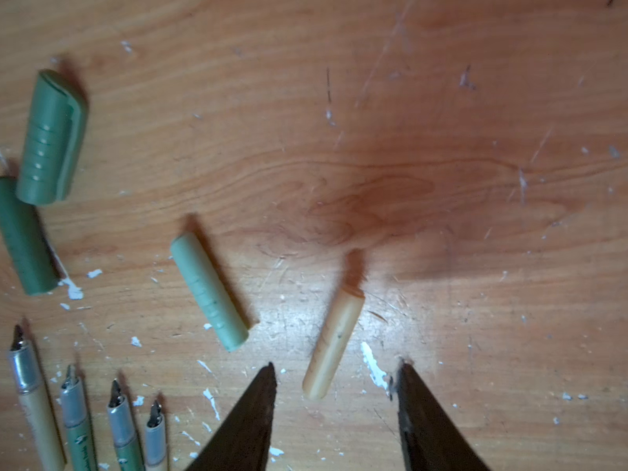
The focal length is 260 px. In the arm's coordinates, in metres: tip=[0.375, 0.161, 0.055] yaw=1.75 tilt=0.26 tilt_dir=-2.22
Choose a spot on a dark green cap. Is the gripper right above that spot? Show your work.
Dark green cap: pixel (30, 244)
Where the gripper would land: (342, 339)
Offset right in the image: about -0.165 m
Offset up in the image: about 0.029 m
Image right, in the arm's axes = (cos(yaw), sin(yaw)) = (cos(1.75), sin(1.75)) = (-0.178, 0.984)
Image up, in the arm's axes = (-sin(yaw), cos(yaw)) = (-0.984, -0.178)
Move = offset right * image right + offset up * image up = -0.165 * (-0.178, 0.984) + 0.029 * (-0.984, -0.178) = (0.001, -0.168) m
Target = tip + move = (0.375, 0.161) + (0.001, -0.168) = (0.376, -0.007) m
Distance to move = sqrt(0.001^2 + (-0.168)^2) = 0.168 m
Lined up (within 0.02 m)? 0.168 >= 0.02, so no
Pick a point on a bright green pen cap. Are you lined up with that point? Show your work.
Bright green pen cap: pixel (59, 110)
Where the gripper would land: (342, 339)
Offset right in the image: about -0.123 m
Offset up in the image: about 0.088 m
Image right, in the arm's axes = (cos(yaw), sin(yaw)) = (cos(1.75), sin(1.75)) = (-0.178, 0.984)
Image up, in the arm's axes = (-sin(yaw), cos(yaw)) = (-0.984, -0.178)
Move = offset right * image right + offset up * image up = -0.123 * (-0.178, 0.984) + 0.088 * (-0.984, -0.178) = (-0.065, -0.137) m
Target = tip + move = (0.375, 0.161) + (-0.065, -0.137) = (0.310, 0.024) m
Distance to move = sqrt((-0.065)^2 + (-0.137)^2) = 0.152 m
Lined up (within 0.02 m)? 0.152 >= 0.02, so no
